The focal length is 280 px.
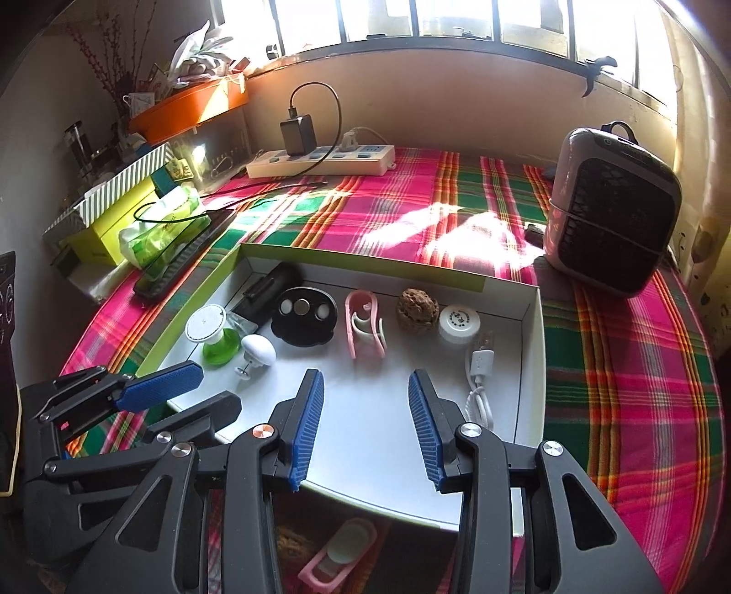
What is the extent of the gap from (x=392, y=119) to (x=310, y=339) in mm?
458

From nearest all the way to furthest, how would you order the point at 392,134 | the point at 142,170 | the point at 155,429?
1. the point at 155,429
2. the point at 142,170
3. the point at 392,134

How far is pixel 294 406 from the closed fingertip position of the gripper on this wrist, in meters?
0.05

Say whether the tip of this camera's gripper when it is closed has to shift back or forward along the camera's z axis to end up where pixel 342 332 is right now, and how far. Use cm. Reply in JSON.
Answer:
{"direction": "forward", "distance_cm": 6.6}

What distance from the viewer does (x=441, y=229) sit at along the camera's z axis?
10.51 inches

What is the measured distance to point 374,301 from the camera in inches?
7.36

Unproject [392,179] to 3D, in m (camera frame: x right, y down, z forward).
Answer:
(0.039, -0.174, 0.355)

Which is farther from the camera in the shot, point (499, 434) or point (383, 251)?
point (383, 251)

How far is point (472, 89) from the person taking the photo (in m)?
0.35

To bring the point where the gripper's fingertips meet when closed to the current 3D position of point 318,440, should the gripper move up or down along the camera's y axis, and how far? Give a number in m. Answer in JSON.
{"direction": "down", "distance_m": 0.040}

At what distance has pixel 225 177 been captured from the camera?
0.49m

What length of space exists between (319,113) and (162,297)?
0.46 meters

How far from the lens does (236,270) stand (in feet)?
0.76

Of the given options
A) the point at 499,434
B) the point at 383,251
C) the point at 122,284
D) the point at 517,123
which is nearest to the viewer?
the point at 499,434

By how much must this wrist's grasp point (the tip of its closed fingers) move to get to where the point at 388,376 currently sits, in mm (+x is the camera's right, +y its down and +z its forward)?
(14, 7, 40)

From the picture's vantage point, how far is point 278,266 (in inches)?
8.81

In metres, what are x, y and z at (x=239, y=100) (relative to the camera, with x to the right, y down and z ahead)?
(-0.255, -0.421, 0.420)

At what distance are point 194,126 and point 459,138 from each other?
48.7cm

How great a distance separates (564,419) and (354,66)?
1.926 feet

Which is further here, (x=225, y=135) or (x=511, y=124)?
(x=225, y=135)

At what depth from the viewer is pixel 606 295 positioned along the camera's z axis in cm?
18.5

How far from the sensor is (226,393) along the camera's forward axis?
12.4cm

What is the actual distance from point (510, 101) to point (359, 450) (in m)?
0.53

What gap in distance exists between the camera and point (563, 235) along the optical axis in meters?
0.18

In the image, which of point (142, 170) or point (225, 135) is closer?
point (142, 170)

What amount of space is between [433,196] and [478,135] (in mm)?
226

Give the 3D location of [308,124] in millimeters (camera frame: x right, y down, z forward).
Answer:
(-90, -295, 382)
